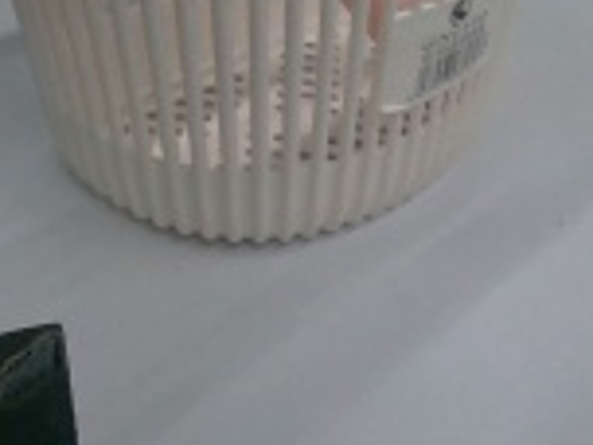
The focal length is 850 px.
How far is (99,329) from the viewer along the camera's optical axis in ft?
0.758

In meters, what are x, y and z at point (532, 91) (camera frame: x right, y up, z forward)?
(0.091, 0.050, 0.323)

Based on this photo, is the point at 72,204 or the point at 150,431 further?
the point at 72,204

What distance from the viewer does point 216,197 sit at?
23.7cm

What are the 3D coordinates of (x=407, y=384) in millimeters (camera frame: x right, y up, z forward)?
(29, -43, 219)

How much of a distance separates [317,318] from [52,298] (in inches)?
2.81

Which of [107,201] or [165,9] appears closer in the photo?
[165,9]

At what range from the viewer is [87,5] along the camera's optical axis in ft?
0.684

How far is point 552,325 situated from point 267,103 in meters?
0.101

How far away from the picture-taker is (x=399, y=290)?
0.798 feet

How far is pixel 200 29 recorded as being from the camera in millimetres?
205

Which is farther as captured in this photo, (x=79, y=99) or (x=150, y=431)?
(x=79, y=99)

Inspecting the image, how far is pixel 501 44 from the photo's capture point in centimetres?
25.9

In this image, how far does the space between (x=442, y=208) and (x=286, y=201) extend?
0.058 meters

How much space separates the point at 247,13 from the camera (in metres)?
0.202

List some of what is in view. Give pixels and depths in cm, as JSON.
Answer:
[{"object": "basket", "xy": [271, 48], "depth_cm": 20.6}]

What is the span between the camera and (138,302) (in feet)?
0.781

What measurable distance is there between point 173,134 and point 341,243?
6.2 cm
